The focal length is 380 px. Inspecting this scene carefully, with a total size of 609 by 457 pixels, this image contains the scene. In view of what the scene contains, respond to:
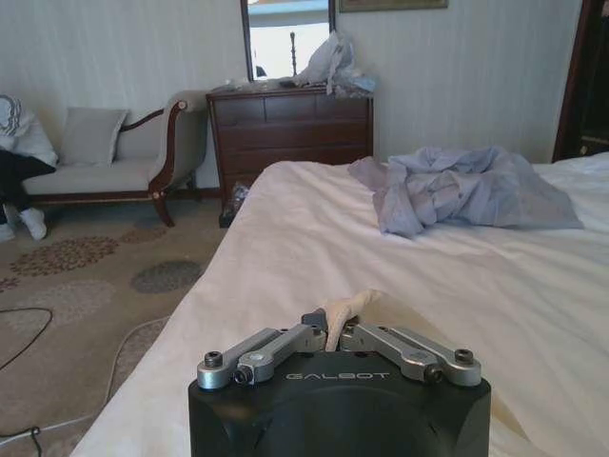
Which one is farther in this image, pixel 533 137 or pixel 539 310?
pixel 533 137

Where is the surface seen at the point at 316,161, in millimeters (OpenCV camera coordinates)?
(71, -525, 2742)

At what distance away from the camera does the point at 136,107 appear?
122.72 inches

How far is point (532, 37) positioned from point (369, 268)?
3192 millimetres

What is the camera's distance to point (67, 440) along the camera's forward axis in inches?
41.10

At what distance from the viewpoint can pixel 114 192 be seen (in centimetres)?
259.7

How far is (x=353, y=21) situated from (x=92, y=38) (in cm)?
204.9

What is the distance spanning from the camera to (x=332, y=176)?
115.5cm

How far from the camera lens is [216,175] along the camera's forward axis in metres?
3.304

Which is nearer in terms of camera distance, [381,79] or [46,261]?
[46,261]

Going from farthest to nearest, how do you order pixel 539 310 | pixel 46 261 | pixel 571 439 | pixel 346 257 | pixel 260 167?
pixel 260 167, pixel 46 261, pixel 346 257, pixel 539 310, pixel 571 439

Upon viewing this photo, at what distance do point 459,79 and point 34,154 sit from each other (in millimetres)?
3236

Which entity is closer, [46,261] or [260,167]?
[46,261]

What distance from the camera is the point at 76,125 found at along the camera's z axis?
3.058 meters

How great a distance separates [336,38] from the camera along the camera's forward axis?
2.557 meters

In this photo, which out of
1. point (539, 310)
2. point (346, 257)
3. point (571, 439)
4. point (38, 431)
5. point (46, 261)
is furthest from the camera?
point (46, 261)

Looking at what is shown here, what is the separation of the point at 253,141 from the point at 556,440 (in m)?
2.620

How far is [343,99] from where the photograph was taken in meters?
2.587

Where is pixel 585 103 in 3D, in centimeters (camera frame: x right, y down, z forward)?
(212.0, -98.9, 283.5)

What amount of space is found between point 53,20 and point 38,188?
1.371 m

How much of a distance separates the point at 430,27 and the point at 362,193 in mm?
2515

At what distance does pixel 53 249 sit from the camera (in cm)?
239.8

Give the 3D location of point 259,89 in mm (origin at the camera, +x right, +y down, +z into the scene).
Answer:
(-331, -1012, 2626)
